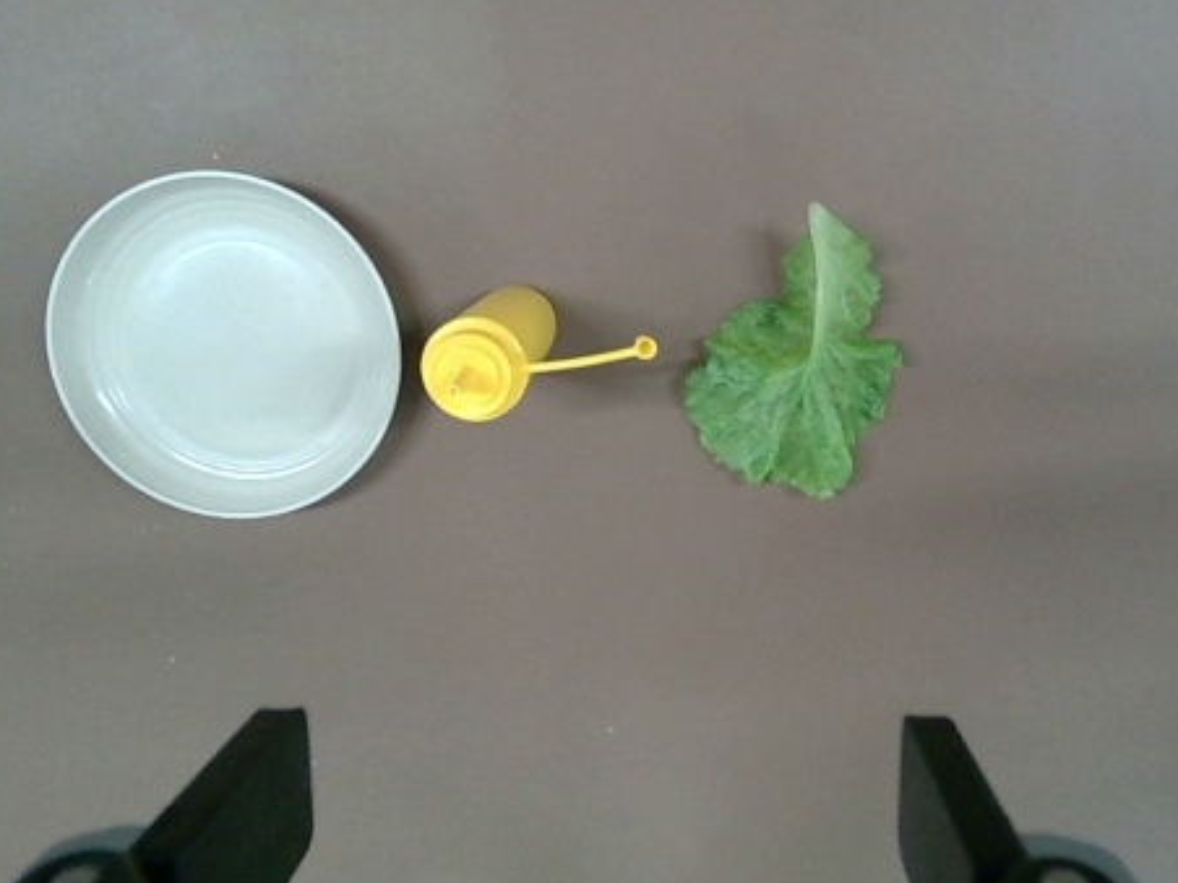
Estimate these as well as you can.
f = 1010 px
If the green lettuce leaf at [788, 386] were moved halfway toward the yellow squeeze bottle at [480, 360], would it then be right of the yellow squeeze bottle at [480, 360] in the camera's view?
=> yes
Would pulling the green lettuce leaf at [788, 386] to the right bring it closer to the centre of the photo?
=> no
